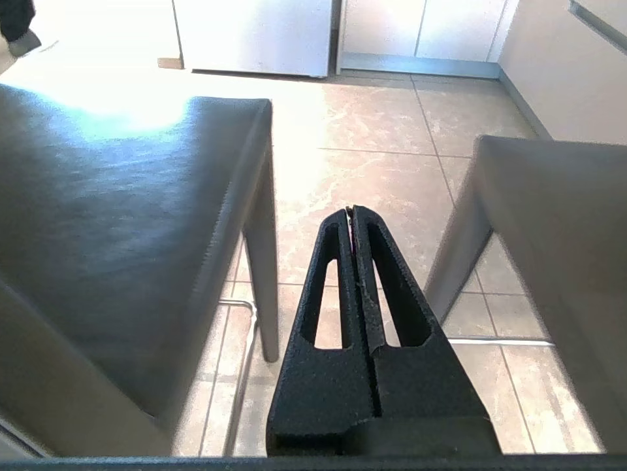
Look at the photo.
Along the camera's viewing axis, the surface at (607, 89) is 1160 millimeters out.
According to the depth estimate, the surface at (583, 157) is 414 millimeters from the camera.
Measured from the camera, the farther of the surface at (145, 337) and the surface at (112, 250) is the surface at (112, 250).
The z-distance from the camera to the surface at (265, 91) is 1777 millimeters.
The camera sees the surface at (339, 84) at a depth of 1840 millimeters.
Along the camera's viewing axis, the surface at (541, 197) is 373 millimeters out.
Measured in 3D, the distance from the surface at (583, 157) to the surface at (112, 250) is 436 millimeters.
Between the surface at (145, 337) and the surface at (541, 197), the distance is 341 millimeters.
